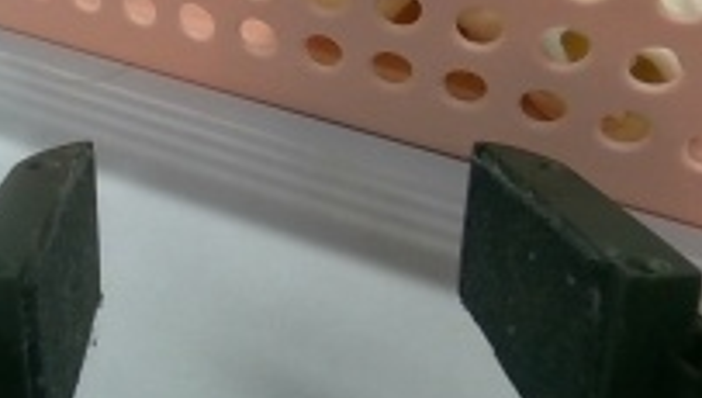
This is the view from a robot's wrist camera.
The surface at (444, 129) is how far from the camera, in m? 0.163 m
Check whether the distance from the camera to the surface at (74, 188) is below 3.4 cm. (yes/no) no
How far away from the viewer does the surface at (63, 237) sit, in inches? 3.1 in
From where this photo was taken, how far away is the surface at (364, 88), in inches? 6.4 in
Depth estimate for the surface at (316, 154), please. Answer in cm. 17.0 cm
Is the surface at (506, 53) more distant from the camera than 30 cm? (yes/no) no
